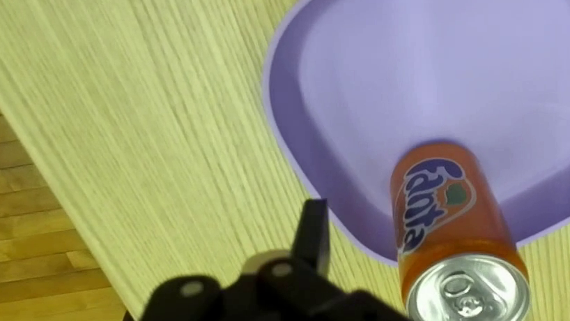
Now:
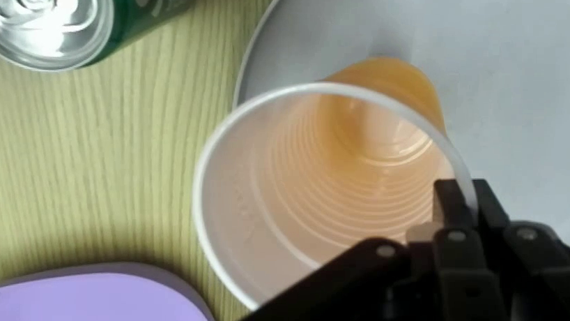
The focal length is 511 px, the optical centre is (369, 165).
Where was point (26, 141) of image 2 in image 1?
out of view
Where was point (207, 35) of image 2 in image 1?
out of view
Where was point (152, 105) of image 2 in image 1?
out of view
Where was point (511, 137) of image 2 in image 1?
out of view
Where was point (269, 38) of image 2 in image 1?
out of view
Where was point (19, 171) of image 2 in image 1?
out of view
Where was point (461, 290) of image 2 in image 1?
on the gripper
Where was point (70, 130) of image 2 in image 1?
out of view
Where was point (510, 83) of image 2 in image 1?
out of view
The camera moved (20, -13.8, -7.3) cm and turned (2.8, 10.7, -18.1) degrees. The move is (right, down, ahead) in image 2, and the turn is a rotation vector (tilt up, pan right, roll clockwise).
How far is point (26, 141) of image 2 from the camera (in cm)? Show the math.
Same point in image 1: out of view, so can't triangulate
Depth by eye ≈ 30.9 cm
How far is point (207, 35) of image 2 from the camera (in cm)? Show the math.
Same point in image 1: out of view, so can't triangulate
Depth by eye ≈ 28.6 cm
